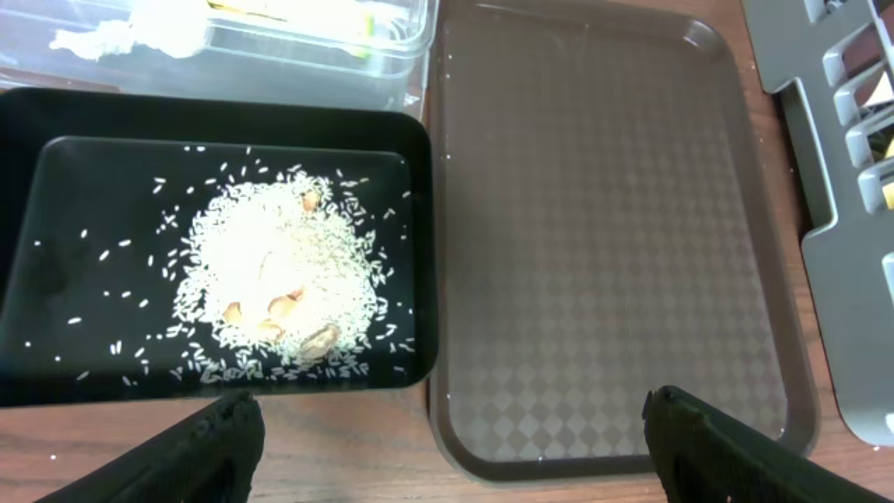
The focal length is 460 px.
[request] Please find the distance between the black tray located at (88, 144) and the gripper's fingertips.
[reply] The gap between the jaw tips and the black tray located at (88, 144) is about 34.3 centimetres.
